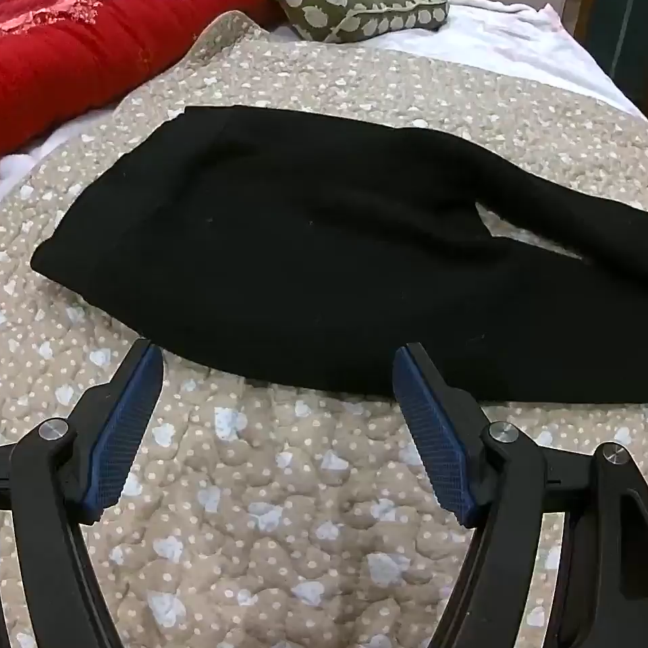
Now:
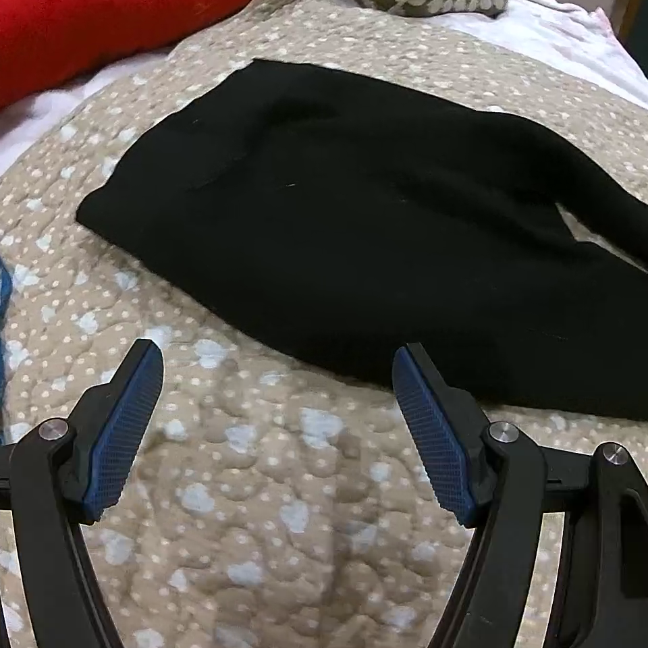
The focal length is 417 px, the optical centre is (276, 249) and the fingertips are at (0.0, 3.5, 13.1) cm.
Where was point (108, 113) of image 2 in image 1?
[59, 171]
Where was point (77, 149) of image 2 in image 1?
[34, 206]
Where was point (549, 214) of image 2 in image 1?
[468, 217]
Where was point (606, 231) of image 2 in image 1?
[532, 225]
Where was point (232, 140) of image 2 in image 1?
[159, 187]
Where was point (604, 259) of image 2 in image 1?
[527, 253]
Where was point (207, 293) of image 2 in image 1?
[139, 321]
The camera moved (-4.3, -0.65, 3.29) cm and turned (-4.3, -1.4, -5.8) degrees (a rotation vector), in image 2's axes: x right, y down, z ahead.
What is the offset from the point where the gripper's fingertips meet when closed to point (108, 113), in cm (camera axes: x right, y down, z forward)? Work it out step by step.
Match in image 1: (59, 171)
Lens distortion: too large to triangulate
Depth ~ 28.4 cm
Right of the camera ~ -12.6 cm
Down from the camera ~ -10.3 cm
Offset = (right, down, depth) - fingertips = (-12.6, -10.3, 28.4) - (0.0, 3.5, 13.1) = (-12.6, -13.8, 15.3) cm
Is that point where the fingertips would close? no
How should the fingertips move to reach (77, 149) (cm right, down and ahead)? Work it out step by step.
Match in image 1: (34, 206)
Lens distortion: too large to triangulate
Depth ~ 26.3 cm
Right of the camera ~ -14.0 cm
Down from the camera ~ -7.0 cm
Offset = (right, down, depth) - fingertips = (-14.0, -7.0, 26.3) - (0.0, 3.5, 13.1) = (-14.0, -10.5, 13.2) cm
Is that point where the fingertips would close? no
